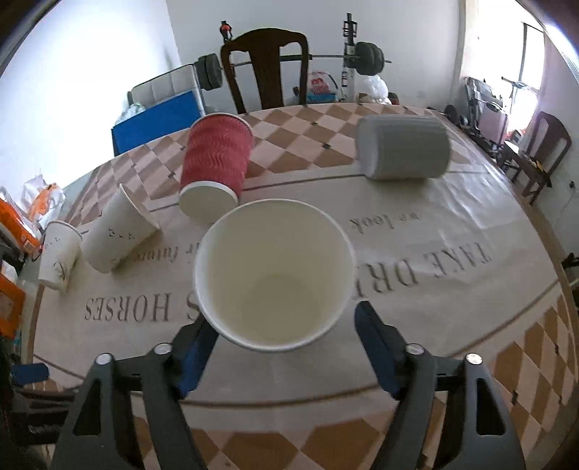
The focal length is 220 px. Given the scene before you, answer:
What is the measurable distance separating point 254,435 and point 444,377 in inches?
5.48

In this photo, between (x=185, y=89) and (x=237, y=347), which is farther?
(x=185, y=89)

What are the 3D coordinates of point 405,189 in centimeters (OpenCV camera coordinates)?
(14.6, -7.0, 24.4)

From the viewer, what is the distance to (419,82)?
5.489 feet

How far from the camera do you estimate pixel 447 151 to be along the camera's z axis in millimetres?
194

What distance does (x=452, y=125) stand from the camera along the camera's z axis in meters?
0.366

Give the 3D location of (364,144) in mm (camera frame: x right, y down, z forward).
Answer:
(91, -121, 234)

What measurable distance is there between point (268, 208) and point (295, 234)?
0.82 inches

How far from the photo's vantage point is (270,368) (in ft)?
0.495

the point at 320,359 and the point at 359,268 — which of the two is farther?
the point at 359,268

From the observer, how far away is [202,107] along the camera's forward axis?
0.933 metres

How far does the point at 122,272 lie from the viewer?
8.37 inches

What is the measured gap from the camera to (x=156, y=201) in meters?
0.275

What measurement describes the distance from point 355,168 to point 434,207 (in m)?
0.113

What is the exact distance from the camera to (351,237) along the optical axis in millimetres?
212

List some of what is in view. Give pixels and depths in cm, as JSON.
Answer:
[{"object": "white cup", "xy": [115, 233], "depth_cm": 18.3}]

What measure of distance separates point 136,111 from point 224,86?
3.973ft
